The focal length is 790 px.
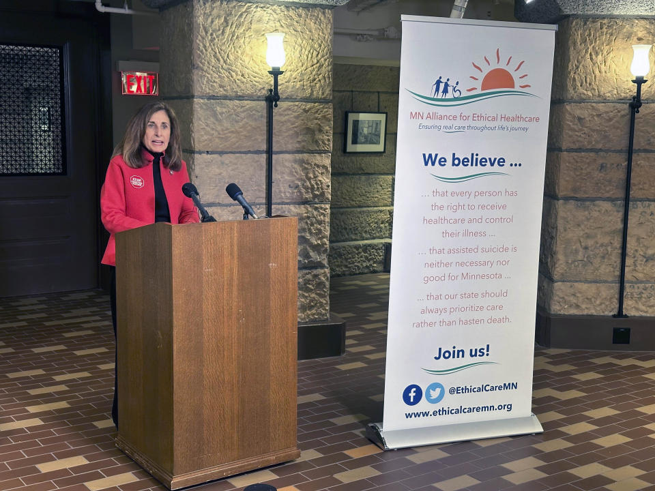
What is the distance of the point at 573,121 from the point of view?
5.34 metres

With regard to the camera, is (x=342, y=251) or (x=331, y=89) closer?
(x=331, y=89)

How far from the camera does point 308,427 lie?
4012 millimetres

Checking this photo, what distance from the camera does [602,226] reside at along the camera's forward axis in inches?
214

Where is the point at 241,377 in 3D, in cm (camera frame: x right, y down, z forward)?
(-35, 55, 326)

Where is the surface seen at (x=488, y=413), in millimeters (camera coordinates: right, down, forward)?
(798, 836, 3916)

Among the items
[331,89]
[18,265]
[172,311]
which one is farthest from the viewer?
[18,265]

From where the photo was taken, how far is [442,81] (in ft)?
11.5

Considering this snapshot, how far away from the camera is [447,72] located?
11.6ft

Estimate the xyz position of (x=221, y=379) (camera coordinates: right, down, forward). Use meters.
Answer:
(-0.43, 0.54, 3.20)

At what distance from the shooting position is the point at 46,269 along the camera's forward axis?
7000mm

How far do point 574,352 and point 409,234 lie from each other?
2415 mm

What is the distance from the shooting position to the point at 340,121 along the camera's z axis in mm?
7859

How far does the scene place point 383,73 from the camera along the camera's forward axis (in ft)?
26.2

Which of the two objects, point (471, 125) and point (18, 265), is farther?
point (18, 265)

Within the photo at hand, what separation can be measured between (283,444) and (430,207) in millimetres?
1252

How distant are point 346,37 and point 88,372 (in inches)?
151

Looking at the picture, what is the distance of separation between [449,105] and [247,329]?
4.42ft

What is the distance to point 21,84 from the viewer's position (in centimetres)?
666

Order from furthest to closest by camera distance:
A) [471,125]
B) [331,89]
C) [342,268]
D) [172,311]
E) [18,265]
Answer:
[342,268] → [18,265] → [331,89] → [471,125] → [172,311]

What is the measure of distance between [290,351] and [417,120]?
1163mm

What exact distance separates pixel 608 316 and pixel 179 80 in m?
3.32

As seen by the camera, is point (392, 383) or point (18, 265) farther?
point (18, 265)
